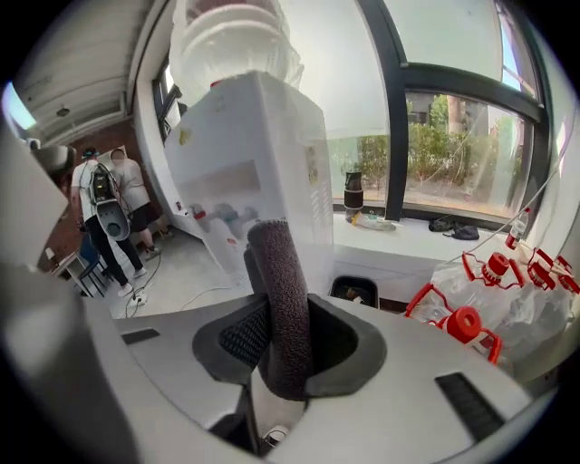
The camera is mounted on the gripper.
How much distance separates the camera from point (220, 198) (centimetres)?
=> Somewhere near 22.2 centimetres.
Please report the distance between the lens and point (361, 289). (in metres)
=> That's 0.579 metres.
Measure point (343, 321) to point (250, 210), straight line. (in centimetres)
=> Roughly 19.0 centimetres in a straight line.
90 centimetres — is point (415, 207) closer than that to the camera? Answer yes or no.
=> yes
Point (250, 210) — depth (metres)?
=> Looks like 0.210 metres.
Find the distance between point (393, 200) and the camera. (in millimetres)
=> I'd estimate 557 millimetres.
